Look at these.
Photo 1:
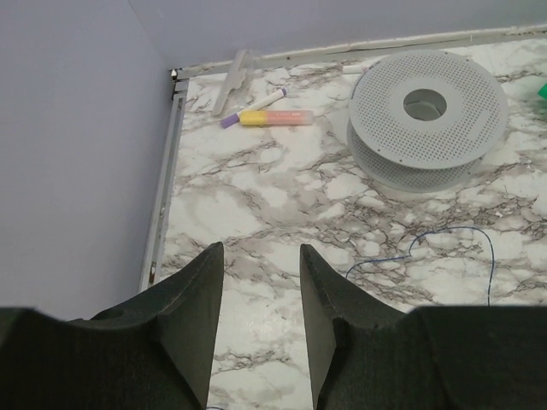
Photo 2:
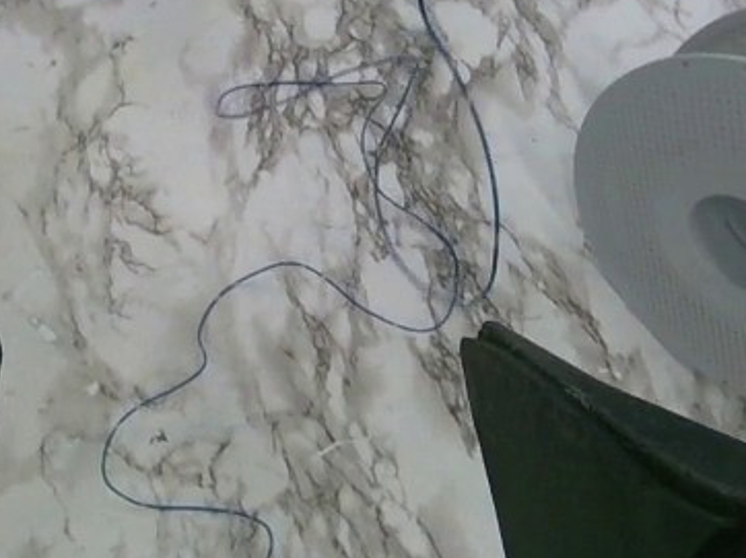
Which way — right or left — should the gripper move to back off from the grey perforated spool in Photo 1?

left

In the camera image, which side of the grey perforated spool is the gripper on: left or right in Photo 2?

left

